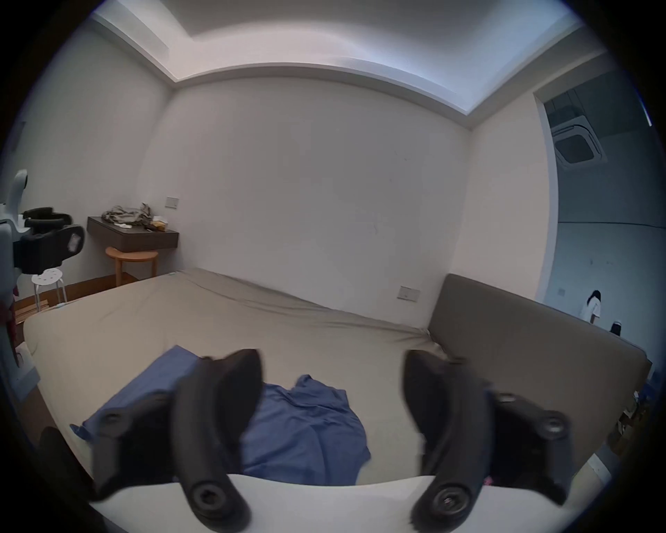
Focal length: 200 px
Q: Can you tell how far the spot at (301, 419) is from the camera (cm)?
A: roughly 44.3 centimetres
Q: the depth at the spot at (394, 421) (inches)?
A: roughly 19.8 inches
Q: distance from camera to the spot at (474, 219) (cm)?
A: roughly 120.3 centimetres
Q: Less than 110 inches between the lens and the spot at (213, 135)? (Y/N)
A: Y
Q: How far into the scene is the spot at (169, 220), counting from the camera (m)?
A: roughly 1.371 metres
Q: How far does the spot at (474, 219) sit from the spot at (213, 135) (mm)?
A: roughly 2253 millimetres
